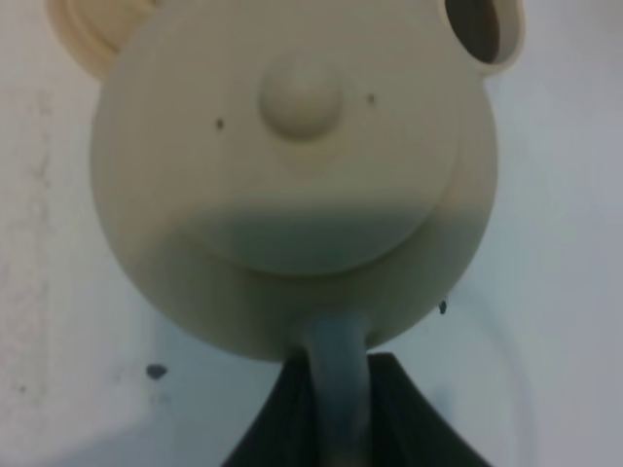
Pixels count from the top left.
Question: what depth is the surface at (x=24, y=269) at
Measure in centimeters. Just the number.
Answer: 19.0

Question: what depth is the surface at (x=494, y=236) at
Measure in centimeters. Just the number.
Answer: 30.9

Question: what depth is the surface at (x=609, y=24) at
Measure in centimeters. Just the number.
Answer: 37.5

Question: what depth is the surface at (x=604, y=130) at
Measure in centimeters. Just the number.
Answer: 36.1

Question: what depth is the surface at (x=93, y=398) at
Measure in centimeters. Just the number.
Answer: 19.8

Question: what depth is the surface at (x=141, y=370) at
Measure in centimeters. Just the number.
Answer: 20.7

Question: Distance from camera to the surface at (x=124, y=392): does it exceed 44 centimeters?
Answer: no

